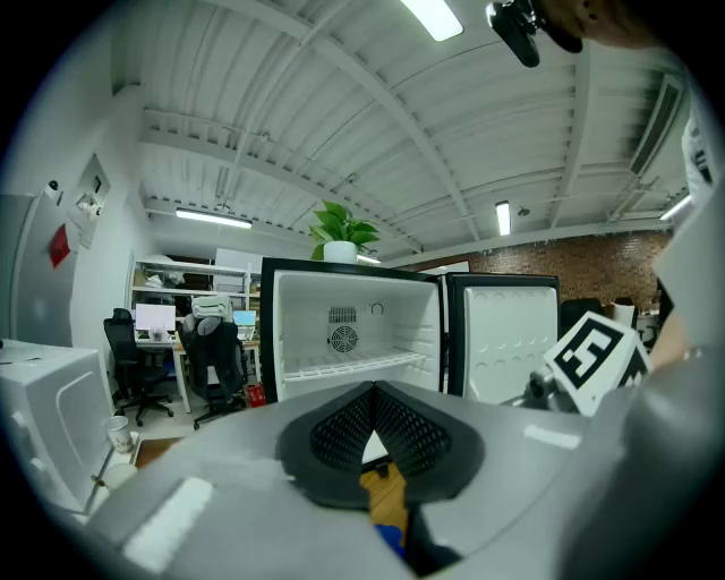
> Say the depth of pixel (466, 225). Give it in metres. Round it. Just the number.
3.2
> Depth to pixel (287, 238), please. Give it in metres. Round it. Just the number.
3.5
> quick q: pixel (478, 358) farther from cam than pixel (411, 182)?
No.
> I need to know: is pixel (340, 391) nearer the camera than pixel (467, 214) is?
Yes.
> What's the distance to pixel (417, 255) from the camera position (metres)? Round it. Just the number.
4.4
